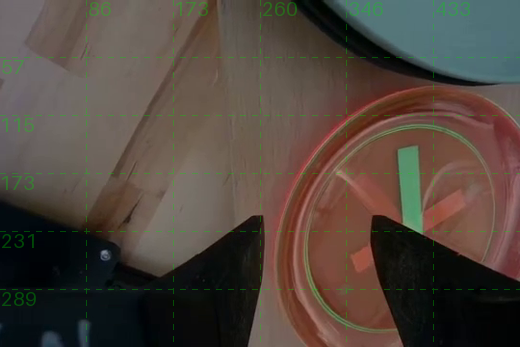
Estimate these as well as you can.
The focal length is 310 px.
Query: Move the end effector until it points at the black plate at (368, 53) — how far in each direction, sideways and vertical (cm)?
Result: 1.6 cm to the right / 5.9 cm up
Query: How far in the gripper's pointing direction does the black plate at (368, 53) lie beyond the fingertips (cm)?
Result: 1.9 cm
